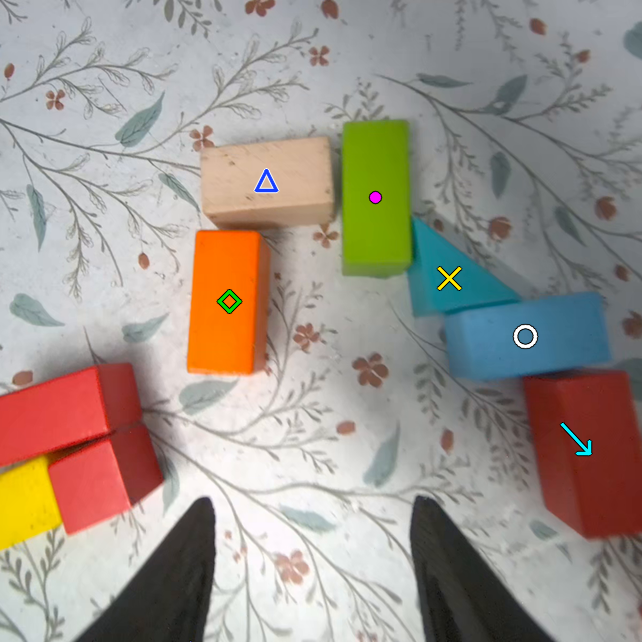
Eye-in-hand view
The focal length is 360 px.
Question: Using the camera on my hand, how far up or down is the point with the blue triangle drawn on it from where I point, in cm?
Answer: 6.6 up

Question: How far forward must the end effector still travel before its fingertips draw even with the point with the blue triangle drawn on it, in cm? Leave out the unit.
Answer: 10.6

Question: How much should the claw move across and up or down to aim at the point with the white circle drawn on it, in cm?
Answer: 8.6 right, then 1.3 up

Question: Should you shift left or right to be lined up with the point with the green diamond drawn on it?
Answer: left

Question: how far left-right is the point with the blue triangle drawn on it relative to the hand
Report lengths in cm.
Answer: 2.4 left

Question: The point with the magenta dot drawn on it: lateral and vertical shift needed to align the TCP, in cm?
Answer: 2.4 right, then 6.0 up

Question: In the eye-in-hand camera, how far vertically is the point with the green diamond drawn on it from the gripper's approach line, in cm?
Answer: 2.3 up

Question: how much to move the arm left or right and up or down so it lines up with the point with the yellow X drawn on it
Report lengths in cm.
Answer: 5.5 right, then 3.2 up

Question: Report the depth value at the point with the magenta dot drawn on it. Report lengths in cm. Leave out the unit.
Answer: 15.7

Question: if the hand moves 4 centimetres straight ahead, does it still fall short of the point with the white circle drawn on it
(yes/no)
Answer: yes

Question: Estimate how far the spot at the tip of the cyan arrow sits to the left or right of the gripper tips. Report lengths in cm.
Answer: 10.9 right

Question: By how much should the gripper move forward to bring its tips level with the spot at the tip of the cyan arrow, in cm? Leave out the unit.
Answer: 4.5

